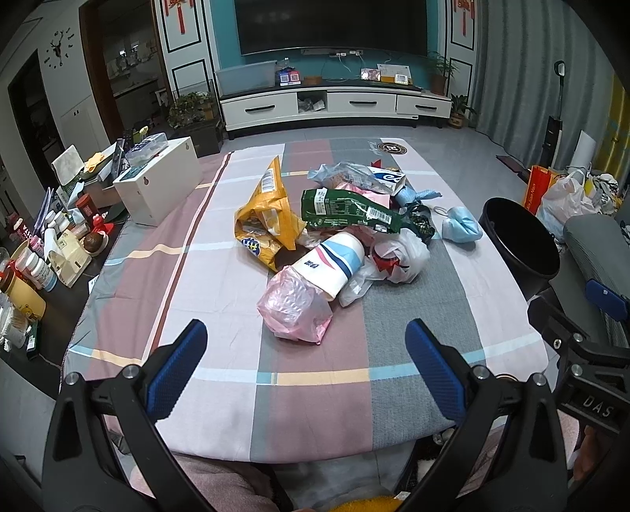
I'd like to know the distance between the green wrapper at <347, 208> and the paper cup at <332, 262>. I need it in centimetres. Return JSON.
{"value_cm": 7.1}
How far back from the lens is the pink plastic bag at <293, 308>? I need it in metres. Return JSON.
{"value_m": 0.237}
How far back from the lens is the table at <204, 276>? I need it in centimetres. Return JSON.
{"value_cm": 34.2}
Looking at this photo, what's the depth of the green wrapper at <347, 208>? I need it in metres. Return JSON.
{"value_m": 0.297}
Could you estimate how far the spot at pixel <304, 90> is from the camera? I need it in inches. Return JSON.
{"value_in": 62.1}
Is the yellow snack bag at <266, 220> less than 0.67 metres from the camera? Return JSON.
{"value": true}
